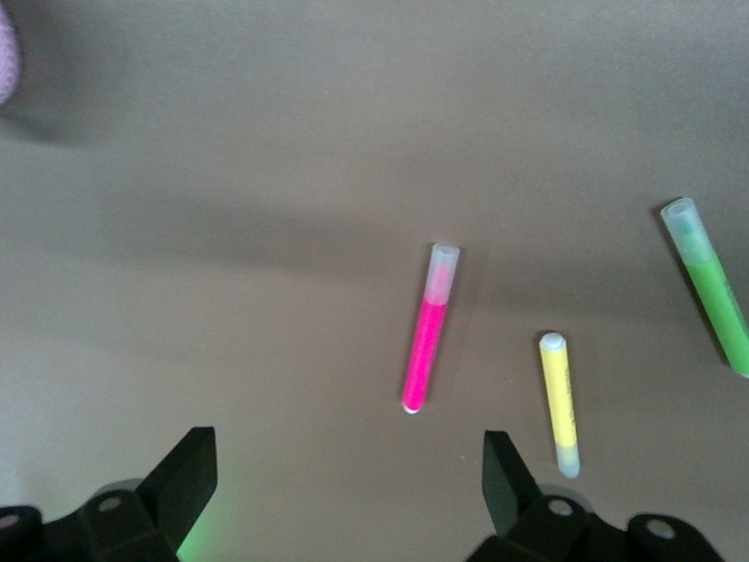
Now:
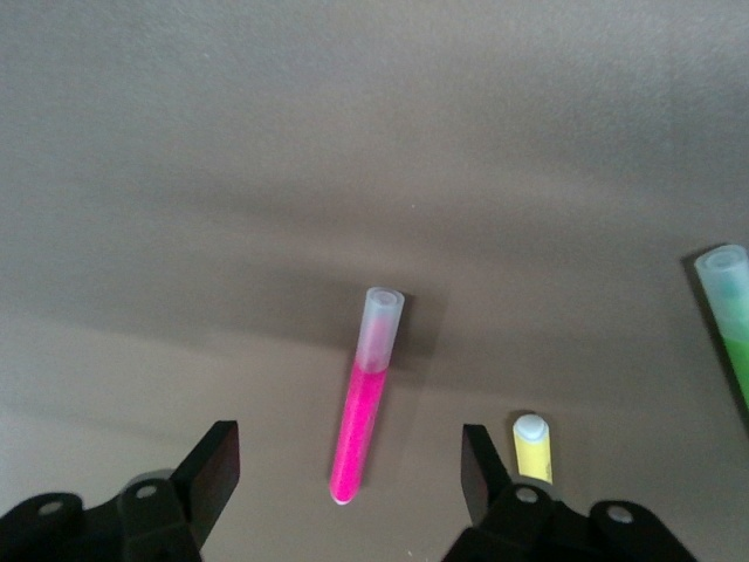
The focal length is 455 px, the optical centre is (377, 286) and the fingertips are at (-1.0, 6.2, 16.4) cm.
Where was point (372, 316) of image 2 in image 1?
[437, 264]
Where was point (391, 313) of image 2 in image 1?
[450, 260]
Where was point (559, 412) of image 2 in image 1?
[572, 329]
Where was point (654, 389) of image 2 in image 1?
[640, 306]
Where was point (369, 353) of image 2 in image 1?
[435, 291]
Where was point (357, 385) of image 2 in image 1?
[426, 316]
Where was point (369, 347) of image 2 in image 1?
[435, 286]
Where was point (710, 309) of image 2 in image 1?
[674, 243]
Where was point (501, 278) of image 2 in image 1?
[526, 227]
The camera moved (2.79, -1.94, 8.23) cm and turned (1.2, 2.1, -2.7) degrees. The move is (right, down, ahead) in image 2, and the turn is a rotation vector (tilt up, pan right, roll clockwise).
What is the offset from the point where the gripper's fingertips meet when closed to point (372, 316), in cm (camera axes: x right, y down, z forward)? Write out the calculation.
Match in image 1: (437, 264)
Lens distortion: small
Corrected for the turn = (437, 264) rotated by (-1.2, -2.1, 2.7) degrees = (421, 276)
Disparity in x = 421 - 372 = 49 px
Pixels from centre = 421 - 377 = 44 px
Depth = (focal length * move right - pixels from centre * move ahead) / disparity = (455 * 2.79 - 44 * 8.23) / 49 = (1269.45 - 362.12) / 49 = 907.33 / 49 = 18.5 cm
Right of the camera = (x - centre x) * depth / focal length = (372 - 377) * 18.5 / 455 = -0.2 cm
Down from the camera = (y - centre y) * depth / focal length = (316 - 286) * 18.5 / 455 = 1.2 cm
Offset = (right, down, depth) - fingertips = (-0.2, 1.2, 18.5) - (-1.0, 6.2, 16.4) = (0.8, -5.0, 2.1) cm
Between the fingers? no
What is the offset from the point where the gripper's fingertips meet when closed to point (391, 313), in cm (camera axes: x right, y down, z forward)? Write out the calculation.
Match in image 1: (450, 260)
Lens distortion: small
Corrected for the turn = (450, 260) rotated by (-1.2, -2.1, 2.7) degrees = (434, 273)
Disparity in x = 434 - 391 = 43 px
Pixels from centre = 434 - 377 = 57 px
Depth = (focal length * move right - pixels from centre * move ahead) / disparity = (455 * 2.79 - 57 * 8.23) / 43 = (1269.45 - 469.11) / 43 = 800.34 / 43 = 18.6 cm
Right of the camera = (x - centre x) * depth / focal length = (391 - 377) * 18.6 / 455 = 0.6 cm
Down from the camera = (y - centre y) * depth / focal length = (313 - 286) * 18.6 / 455 = 1.1 cm
Offset = (right, down, depth) - fingertips = (0.6, 1.1, 18.6) - (-1.0, 6.2, 16.4) = (1.6, -5.1, 2.2) cm
Between the fingers? no
